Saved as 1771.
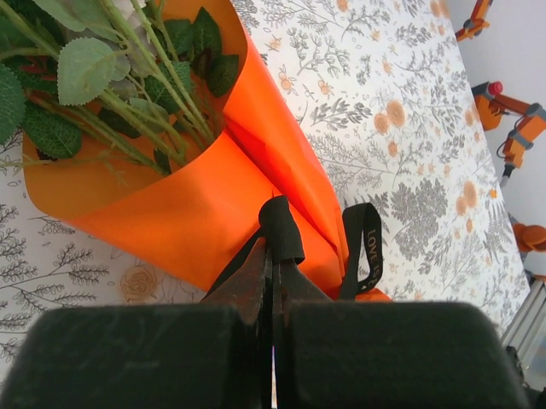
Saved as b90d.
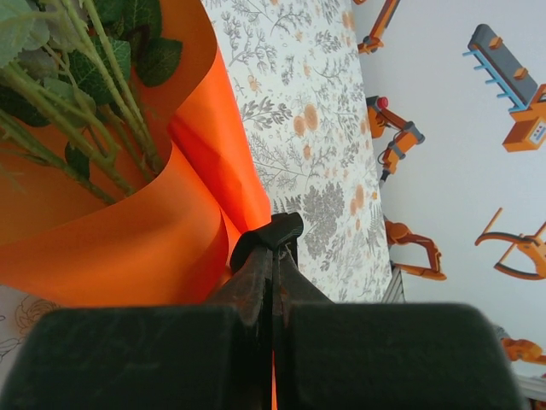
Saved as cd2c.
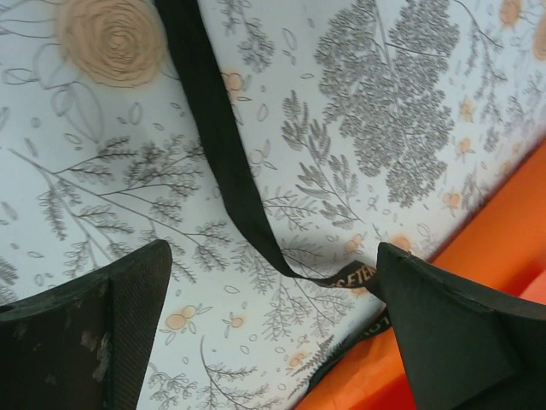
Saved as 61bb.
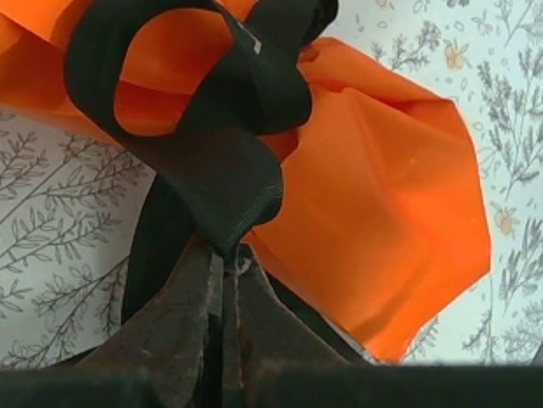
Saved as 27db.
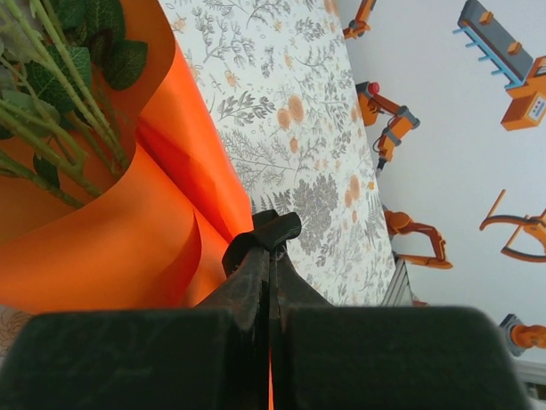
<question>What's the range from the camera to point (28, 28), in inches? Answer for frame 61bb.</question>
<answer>7.0 inches</answer>
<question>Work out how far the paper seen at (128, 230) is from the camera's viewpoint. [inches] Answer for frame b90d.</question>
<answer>5.4 inches</answer>
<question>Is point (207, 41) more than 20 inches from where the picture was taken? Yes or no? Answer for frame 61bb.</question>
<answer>no</answer>
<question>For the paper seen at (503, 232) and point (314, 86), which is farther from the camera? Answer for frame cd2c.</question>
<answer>the paper seen at (503, 232)</answer>
